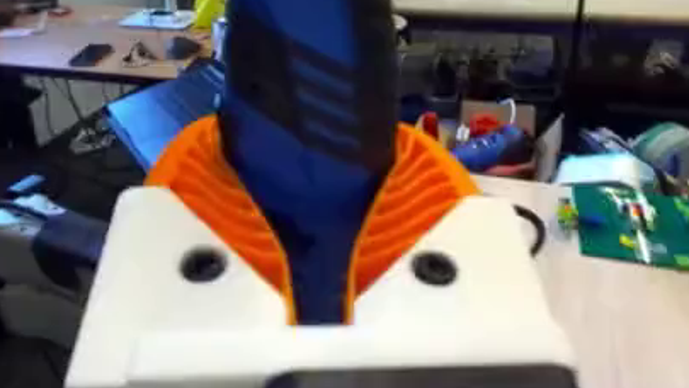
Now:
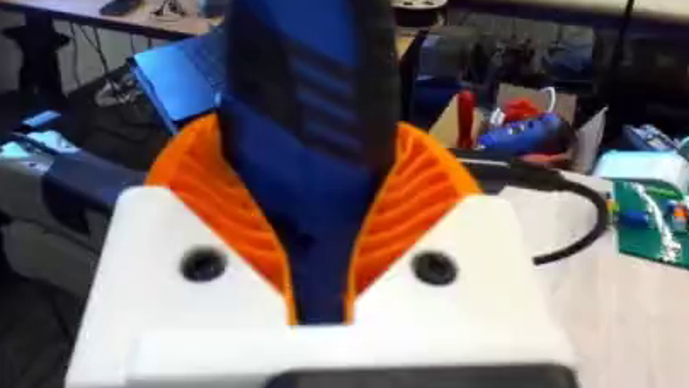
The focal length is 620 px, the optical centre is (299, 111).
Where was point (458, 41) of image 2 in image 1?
[423, 58]
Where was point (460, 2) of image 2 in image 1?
[420, 22]
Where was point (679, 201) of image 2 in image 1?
[633, 200]
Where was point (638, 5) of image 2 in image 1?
[589, 10]
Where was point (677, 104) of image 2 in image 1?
[635, 101]
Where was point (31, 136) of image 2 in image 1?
[18, 202]
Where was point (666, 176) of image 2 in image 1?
[620, 176]
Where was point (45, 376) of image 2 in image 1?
out of view
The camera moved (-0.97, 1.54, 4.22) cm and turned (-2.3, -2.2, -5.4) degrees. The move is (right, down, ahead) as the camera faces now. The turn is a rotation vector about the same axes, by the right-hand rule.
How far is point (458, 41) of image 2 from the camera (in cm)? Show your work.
Same point in image 1: (423, 58)
Lens distortion: small
Corrected for the turn = (423, 58) rotated by (2.3, 2.2, 5.4) degrees = (454, 46)
Parallax in y = 46 - 41 = 5 px, too small to triangulate
Depth: about 280.2 cm
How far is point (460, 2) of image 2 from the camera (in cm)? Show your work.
Same point in image 1: (420, 22)
Lens distortion: small
Corrected for the turn = (420, 22) rotated by (2.3, 2.2, 5.4) degrees = (455, 9)
Parallax in y = 9 - 2 = 7 px, too small to triangulate
Depth: about 236.7 cm
